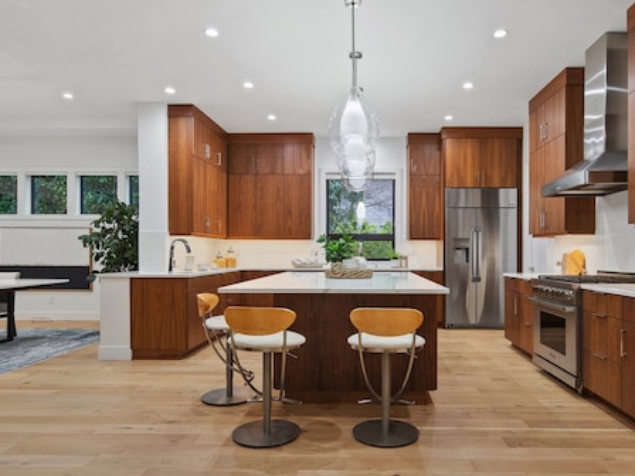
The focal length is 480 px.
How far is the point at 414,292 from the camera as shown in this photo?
2.90 meters

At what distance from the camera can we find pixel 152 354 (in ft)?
16.8

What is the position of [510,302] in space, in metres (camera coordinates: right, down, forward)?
(2.14, 0.71, 5.14)

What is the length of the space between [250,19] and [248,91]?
1.69 m

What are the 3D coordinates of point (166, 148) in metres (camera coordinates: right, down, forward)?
(-1.71, -1.03, 5.72)

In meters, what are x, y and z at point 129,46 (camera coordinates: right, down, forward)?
(-1.54, -1.59, 4.16)

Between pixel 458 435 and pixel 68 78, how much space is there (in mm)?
4873

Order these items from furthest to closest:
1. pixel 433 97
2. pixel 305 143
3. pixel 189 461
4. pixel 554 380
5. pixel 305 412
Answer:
pixel 305 143
pixel 433 97
pixel 554 380
pixel 305 412
pixel 189 461

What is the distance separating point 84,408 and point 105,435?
66 centimetres

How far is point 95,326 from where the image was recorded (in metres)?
7.28

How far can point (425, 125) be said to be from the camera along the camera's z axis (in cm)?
654

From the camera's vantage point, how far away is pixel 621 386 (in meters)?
2.96

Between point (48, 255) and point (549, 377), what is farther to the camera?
point (48, 255)

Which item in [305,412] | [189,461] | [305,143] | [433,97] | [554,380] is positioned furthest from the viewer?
[305,143]

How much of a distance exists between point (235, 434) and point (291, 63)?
10.3ft

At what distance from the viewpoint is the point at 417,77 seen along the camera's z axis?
4638 mm

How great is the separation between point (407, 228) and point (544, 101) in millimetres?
2733

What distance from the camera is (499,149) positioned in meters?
6.45

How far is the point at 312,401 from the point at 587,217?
10.4 feet

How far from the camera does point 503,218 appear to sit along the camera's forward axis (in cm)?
638

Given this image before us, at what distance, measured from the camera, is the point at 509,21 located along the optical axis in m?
3.42

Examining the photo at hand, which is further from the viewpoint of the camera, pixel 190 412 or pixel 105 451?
pixel 190 412

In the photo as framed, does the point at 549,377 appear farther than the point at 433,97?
No
